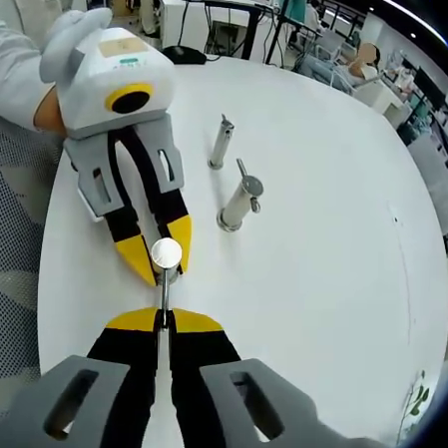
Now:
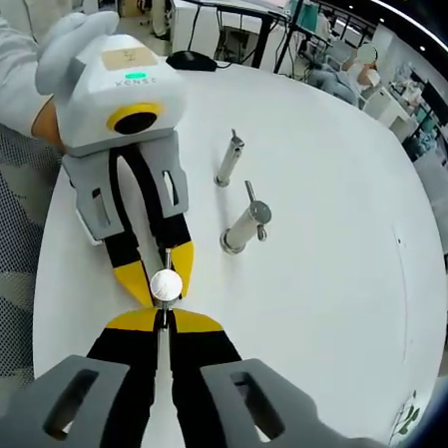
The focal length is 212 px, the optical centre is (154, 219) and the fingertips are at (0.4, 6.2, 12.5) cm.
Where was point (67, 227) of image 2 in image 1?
[68, 215]
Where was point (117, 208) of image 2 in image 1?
[116, 185]
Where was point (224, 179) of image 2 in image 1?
[217, 162]
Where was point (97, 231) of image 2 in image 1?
[98, 208]
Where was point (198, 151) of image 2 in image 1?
[191, 138]
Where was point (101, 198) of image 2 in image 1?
[101, 177]
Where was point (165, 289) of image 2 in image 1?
[165, 256]
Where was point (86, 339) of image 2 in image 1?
[87, 338]
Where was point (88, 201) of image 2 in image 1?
[89, 180]
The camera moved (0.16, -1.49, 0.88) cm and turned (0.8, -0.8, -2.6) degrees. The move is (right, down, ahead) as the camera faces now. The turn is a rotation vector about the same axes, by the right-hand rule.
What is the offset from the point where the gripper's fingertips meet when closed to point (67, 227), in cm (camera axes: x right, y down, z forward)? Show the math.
Same point in image 1: (68, 215)
Lens distortion: too large to triangulate
Estimated depth ≈ 20.5 cm
Right of the camera ≈ -8.9 cm
Down from the camera ≈ 0.9 cm
From the fingertips = (right, down, depth) - fingertips = (-8.9, 0.9, 20.5) - (0.4, 6.2, 12.5) = (-9.3, -5.3, 8.0) cm
Between the fingers? no
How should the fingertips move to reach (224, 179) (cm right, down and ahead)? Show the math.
Same point in image 1: (217, 162)
Lens distortion: too large to triangulate
Estimated depth ≈ 21.9 cm
Right of the camera ≈ 7.6 cm
Down from the camera ≈ -4.4 cm
From the fingertips = (right, down, depth) - fingertips = (7.6, -4.4, 21.9) - (0.4, 6.2, 12.5) = (7.2, -10.6, 9.4) cm
Between the fingers? no
